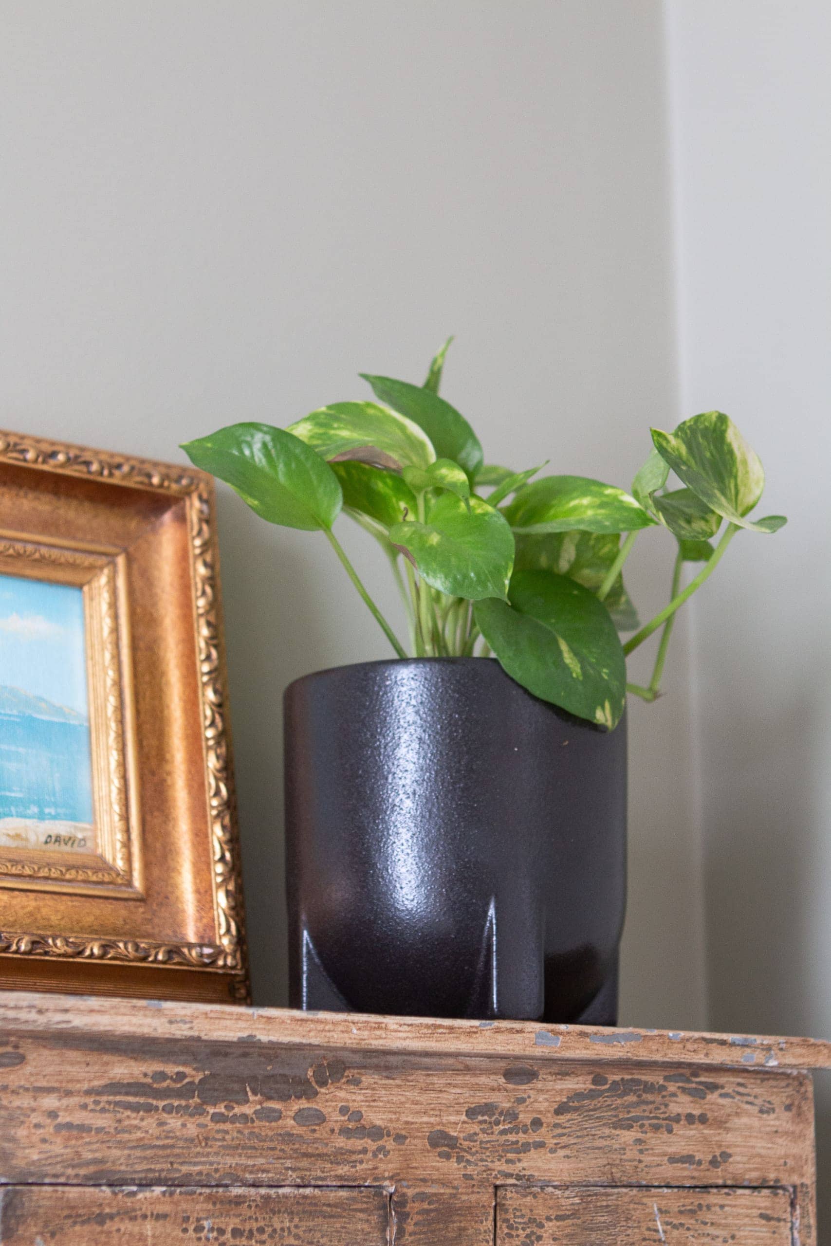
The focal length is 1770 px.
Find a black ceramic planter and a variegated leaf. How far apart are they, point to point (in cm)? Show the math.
Black ceramic planter: at (450, 845), depth: about 77.0 cm
Variegated leaf: at (558, 644), depth: about 79.0 cm
Difference across the image: about 10.0 cm
Depth difference = 79.0 - 77.0 = 2.0 cm
Distance = sqrt(difference across the image^2 + depth difference^2) = sqrt(10.0^2 + 2.0^2) = 10.2 cm
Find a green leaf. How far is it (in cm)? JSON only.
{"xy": [270, 474], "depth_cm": 79.3}
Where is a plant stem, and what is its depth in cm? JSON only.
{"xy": [667, 628], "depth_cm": 89.5}
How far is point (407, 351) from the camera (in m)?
1.081
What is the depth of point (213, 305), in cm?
99.8
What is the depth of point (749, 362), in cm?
113.8
